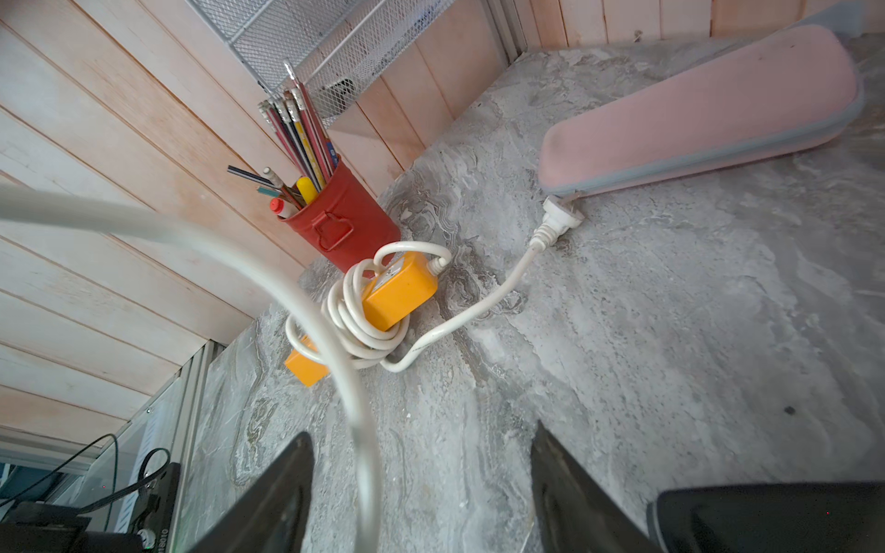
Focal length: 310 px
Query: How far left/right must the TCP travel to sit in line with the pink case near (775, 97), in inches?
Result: Just about 8.1 inches right.
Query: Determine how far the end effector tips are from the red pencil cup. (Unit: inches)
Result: Distance is 10.8 inches.
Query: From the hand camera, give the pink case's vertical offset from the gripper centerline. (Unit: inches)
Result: Offset is 3.7 inches up.
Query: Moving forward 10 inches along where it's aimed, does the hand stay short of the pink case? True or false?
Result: False
